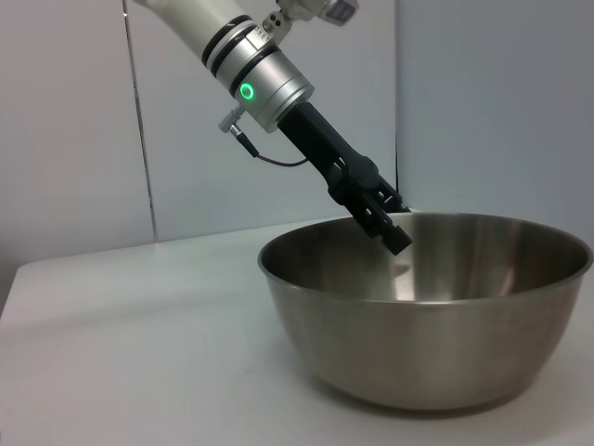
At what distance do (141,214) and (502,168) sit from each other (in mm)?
509

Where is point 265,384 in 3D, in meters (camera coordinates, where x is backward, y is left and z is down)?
(-0.423, 0.028, 0.120)

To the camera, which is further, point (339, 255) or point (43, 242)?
point (43, 242)

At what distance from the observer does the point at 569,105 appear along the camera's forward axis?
627 millimetres

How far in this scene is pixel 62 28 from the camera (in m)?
0.731

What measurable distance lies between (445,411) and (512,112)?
0.452 metres

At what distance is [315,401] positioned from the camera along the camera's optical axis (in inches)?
15.53

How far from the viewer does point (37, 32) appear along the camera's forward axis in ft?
2.373

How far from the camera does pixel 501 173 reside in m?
0.745

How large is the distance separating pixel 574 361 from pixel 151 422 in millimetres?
313

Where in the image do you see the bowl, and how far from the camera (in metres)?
[436, 335], 0.329 metres

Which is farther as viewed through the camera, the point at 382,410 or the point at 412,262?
the point at 412,262

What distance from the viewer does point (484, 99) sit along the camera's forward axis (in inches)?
29.36

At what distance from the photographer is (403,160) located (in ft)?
3.119

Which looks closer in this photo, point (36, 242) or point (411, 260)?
point (411, 260)

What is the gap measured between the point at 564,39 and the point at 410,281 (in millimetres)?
328

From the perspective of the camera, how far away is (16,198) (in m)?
0.765

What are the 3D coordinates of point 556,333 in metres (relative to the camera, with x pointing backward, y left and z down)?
(-0.359, -0.160, 0.069)
